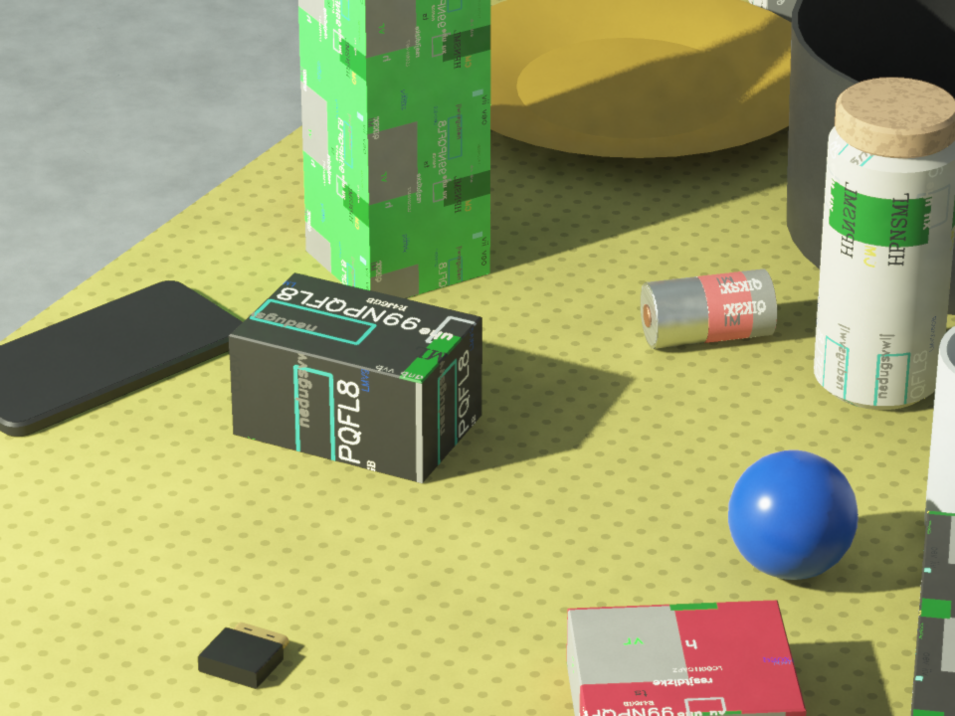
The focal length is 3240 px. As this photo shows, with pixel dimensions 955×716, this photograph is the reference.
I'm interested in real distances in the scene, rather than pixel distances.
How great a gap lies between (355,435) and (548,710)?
20.4 cm

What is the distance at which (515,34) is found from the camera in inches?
73.85

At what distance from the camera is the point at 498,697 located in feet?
4.44

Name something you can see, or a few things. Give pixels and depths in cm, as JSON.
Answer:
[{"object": "plug", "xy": [243, 654], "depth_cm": 136.4}, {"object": "battery", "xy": [708, 308], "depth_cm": 157.8}]

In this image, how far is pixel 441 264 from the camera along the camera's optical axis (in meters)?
1.64

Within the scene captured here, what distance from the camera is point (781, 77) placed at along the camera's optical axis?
1.83 m

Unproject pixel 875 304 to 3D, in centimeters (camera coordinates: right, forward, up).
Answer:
(18.6, 151.1, 2.5)

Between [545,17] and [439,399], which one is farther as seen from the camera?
[545,17]

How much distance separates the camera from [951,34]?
5.748ft

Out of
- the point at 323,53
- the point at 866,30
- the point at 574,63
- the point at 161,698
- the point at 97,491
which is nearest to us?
the point at 161,698

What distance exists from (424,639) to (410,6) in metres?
0.33

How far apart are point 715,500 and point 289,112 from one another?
204.0 centimetres

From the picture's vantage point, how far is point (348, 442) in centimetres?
149.7

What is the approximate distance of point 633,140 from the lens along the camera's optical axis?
1770 millimetres

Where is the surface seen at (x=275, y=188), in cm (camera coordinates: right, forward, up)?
(-10.9, 173.7, 9.1)

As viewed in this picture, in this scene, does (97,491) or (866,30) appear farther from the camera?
(866,30)

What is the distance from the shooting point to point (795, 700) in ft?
4.28

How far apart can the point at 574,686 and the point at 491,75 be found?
1.897ft
